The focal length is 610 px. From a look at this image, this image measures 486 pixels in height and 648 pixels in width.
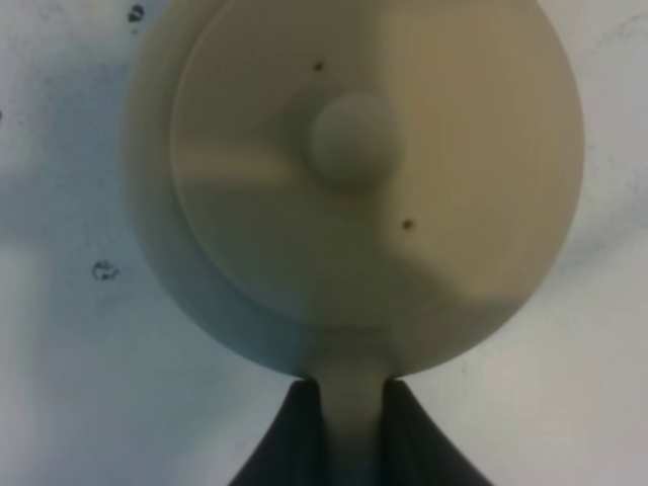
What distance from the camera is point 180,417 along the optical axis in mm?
209

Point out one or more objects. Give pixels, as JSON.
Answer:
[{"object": "brown teapot", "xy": [375, 182]}]

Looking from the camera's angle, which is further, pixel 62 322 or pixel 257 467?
pixel 62 322

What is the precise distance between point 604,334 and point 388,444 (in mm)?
134

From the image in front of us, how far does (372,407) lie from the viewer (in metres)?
0.106

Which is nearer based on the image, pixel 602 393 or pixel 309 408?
pixel 309 408

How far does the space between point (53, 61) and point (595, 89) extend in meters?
0.169

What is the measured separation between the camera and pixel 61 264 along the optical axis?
0.202 m

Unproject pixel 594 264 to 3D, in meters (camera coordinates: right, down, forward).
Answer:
(0.087, 0.006, 0.202)

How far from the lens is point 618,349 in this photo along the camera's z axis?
204 mm

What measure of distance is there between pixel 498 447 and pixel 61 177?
16.8 centimetres

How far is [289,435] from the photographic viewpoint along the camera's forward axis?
0.096m

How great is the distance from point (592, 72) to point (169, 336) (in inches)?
6.36

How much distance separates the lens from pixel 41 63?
189mm

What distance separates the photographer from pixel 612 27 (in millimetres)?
196

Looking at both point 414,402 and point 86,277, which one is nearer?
point 414,402

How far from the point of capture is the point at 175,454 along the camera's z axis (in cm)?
21.1

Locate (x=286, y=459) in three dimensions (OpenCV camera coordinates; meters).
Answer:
(-0.006, 0.031, 0.090)
